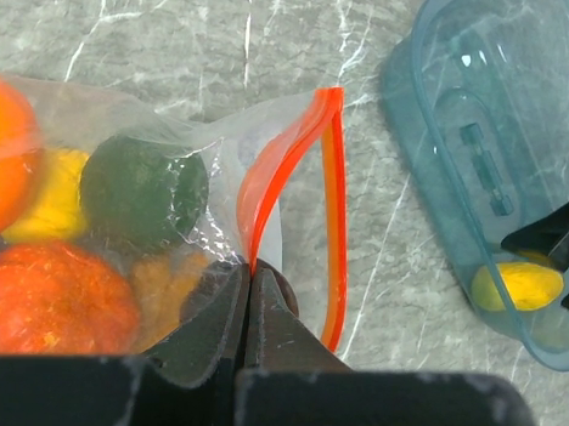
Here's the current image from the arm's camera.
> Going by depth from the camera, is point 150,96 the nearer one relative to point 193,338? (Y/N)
N
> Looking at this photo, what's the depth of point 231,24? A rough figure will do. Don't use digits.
fifteen inches
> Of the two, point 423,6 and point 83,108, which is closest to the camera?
point 83,108
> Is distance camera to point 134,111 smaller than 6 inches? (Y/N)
N
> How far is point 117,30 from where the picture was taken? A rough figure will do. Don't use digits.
thirteen inches
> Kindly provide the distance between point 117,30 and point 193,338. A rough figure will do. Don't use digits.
twelve inches
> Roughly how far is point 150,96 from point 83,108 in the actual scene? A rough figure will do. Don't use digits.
two inches
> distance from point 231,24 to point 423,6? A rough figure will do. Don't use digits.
six inches
